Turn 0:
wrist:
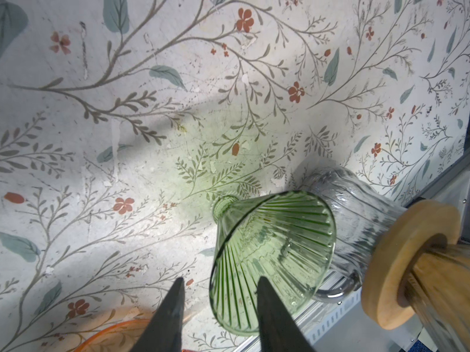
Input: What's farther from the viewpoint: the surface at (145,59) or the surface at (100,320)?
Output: surface at (100,320)
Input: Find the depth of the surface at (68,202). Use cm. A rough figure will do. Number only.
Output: 13
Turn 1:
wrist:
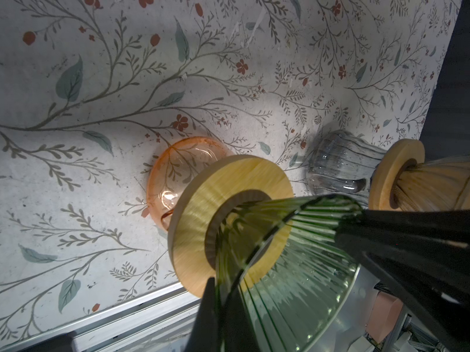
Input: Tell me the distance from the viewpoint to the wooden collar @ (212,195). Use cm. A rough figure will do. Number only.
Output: 12
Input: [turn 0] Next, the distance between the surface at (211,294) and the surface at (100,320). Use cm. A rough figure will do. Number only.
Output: 13
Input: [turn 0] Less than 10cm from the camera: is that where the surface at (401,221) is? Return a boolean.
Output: false
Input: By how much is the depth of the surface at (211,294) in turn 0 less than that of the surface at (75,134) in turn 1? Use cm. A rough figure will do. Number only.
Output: 4
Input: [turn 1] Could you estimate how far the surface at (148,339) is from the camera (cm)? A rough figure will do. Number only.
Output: 24
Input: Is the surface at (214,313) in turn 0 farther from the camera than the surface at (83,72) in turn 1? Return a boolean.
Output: false
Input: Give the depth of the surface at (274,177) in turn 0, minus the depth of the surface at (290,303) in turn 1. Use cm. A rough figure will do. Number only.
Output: 8
